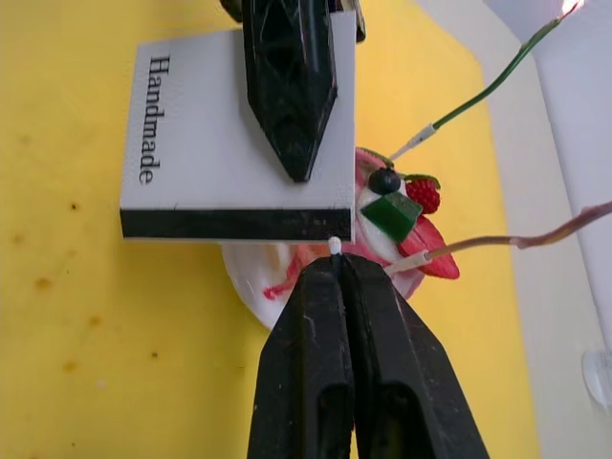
Estimate the camera's range to the match near x=335, y=245. In millimetres, please. Format: JSON Answer: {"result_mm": 113}
Is pixel x=209, y=218 further away from the camera than pixel x=431, y=369? Format: JSON Answer: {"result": true}
Out of pixel x=45, y=331 and pixel x=136, y=310, which is closer in? Format: JSON Answer: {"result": "pixel x=45, y=331"}
What is the true 3D distance from the match near x=335, y=245 to pixel x=209, y=218 (millimetres)? Format: JSON Answer: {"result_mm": 51}
How far off is pixel x=10, y=209 from whoever took this picture (millimetres)? Format: JSON Answer: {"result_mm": 161}
Depth of pixel x=222, y=165 from the viewer (millimetres)? Format: JSON Answer: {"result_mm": 136}
the depth at pixel x=82, y=253 (millimetres)? Format: JSON Answer: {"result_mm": 173}
